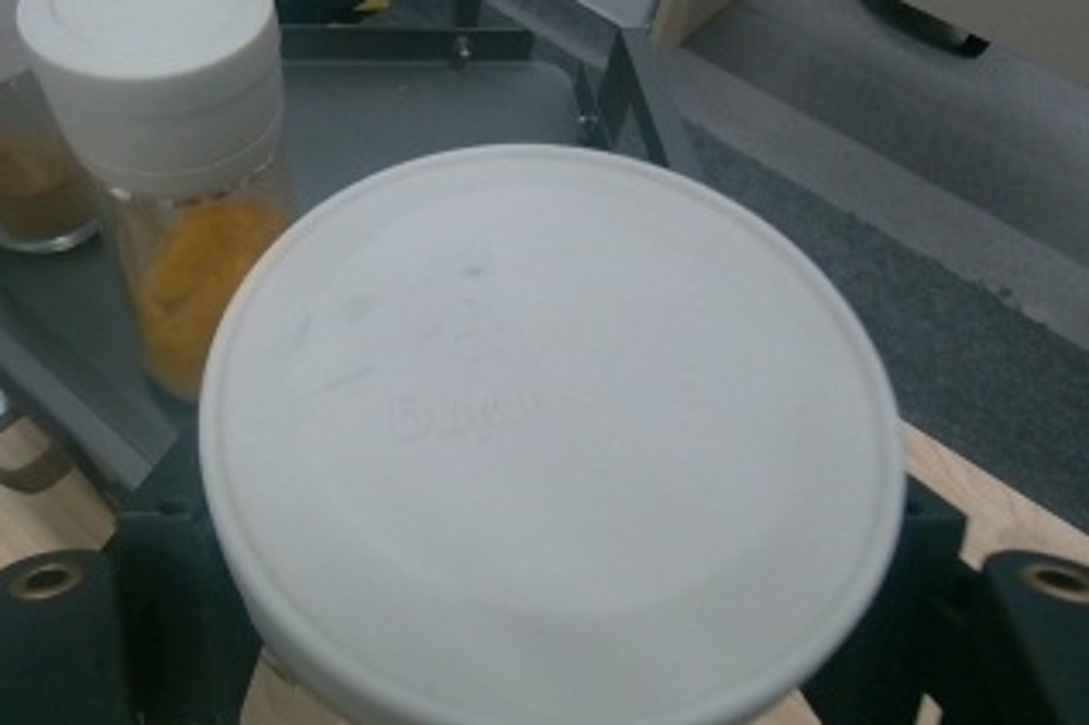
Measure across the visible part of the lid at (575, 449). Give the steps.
True span ~ 6.8 cm
Edges: (228, 565), (873, 350)
Span in the image = sqrt((873 - 228)**2 + (565 - 350)**2) = 680 px
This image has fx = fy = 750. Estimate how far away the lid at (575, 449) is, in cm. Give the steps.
Depth = focal length * true span / span in the image = 750 * 6.8 / 680 = 7.5 cm
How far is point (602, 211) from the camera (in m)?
0.087
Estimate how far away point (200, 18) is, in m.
0.158
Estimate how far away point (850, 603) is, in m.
0.065
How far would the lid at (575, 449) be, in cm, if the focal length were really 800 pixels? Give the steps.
Depth = focal length * true span / span in the image = 800 * 6.8 / 680 = 8.0 cm
